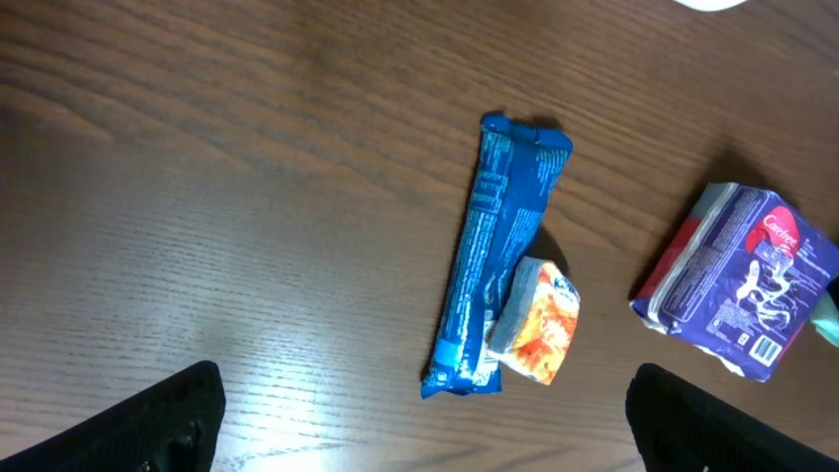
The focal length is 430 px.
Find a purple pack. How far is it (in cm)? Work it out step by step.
Position in the image: (747, 268)
Endpoints: (696, 345), (788, 205)
Apparent span = √((788 - 696)² + (345 - 205)²) = 168 px
True span ≈ 12.5 cm
Distance from the camera = focal length × true span / apparent span = 430 × 12.5 / 168 = 32.0 cm
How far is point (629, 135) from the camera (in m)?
0.315
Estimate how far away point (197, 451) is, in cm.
9.1
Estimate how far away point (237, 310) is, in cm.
26.6
